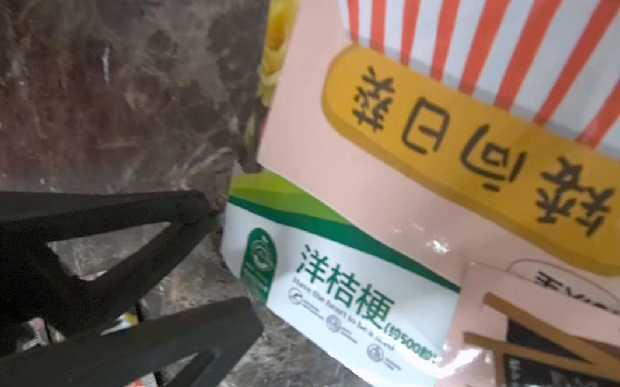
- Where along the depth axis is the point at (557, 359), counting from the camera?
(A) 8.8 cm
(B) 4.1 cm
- A
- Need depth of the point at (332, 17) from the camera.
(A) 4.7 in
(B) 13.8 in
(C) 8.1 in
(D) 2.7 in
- A
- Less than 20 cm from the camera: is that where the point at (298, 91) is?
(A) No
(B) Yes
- B
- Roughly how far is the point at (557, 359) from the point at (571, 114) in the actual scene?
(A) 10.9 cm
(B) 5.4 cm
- B
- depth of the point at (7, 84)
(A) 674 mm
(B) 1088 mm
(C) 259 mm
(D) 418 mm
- C
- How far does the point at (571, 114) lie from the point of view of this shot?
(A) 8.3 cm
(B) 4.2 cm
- A
